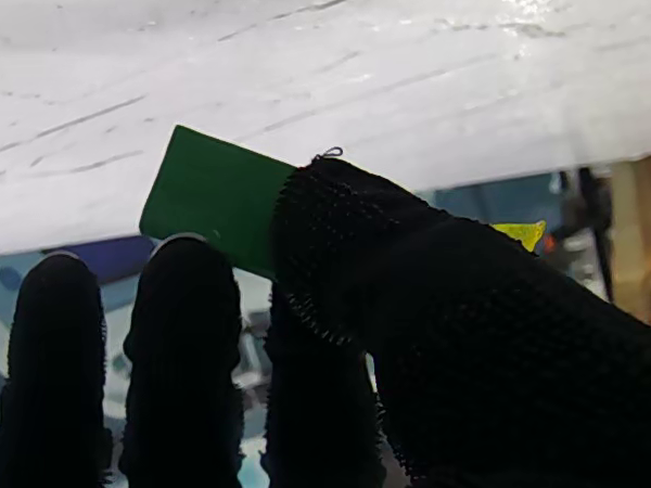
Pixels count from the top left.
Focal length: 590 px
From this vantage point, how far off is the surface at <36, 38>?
Roughly 0.123 meters from the viewpoint.
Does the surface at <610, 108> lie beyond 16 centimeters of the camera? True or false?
true
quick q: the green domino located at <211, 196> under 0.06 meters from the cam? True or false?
false
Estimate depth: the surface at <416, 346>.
Maybe 0.070 meters.
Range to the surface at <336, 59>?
It's 0.189 meters away.
